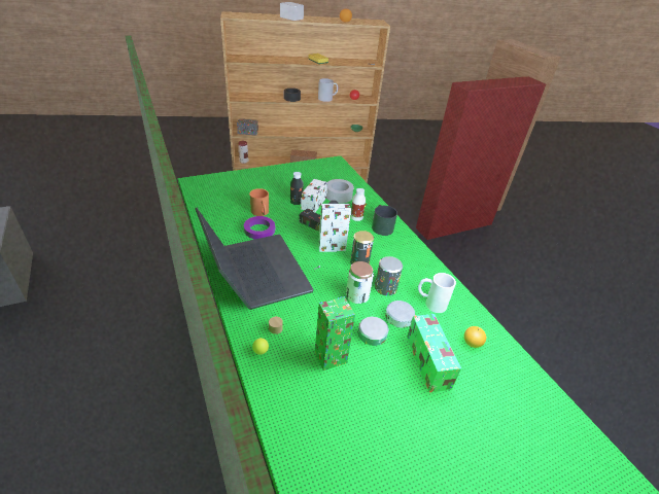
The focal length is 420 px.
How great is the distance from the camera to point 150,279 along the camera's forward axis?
2.195 metres

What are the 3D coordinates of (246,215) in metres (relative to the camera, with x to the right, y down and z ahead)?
(-0.322, -0.122, 1.630)

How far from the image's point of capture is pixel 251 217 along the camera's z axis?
5.188 ft

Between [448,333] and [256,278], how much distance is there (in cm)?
61.3

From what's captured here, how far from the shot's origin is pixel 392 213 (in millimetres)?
1611

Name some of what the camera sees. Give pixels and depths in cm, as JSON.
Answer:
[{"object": "can", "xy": [373, 330], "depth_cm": 118.4}, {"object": "mug", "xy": [383, 223], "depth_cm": 156.1}, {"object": "bottle", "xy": [296, 188], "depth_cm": 166.5}]

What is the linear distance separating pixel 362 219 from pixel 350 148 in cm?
137.3

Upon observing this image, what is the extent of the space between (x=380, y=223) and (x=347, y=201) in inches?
9.61

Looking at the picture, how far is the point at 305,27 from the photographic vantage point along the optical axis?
2.388 m

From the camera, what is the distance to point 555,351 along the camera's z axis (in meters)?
2.020

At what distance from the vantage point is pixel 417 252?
5.018 ft

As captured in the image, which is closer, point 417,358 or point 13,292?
point 417,358

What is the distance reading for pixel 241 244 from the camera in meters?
1.474

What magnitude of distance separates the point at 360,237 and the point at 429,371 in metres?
0.487

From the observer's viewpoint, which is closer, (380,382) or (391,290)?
(380,382)

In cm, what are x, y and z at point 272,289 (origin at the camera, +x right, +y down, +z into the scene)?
(-17.9, 13.3, 131.3)

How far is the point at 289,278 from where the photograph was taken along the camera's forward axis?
4.456 ft

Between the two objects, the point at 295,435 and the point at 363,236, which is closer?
the point at 295,435
